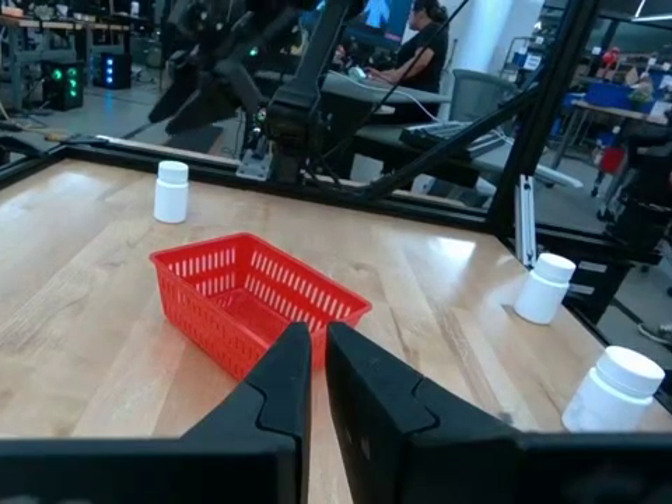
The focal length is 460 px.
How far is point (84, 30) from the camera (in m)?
4.243
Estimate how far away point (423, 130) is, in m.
0.977
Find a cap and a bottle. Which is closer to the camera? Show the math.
Cap: at (630, 371), depth ≈ 30.6 cm
Bottle: at (543, 291), depth ≈ 48.3 cm
Depths: 30.6 < 48.3
Answer: cap
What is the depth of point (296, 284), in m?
0.408
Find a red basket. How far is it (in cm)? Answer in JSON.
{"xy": [238, 289], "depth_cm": 44.7}
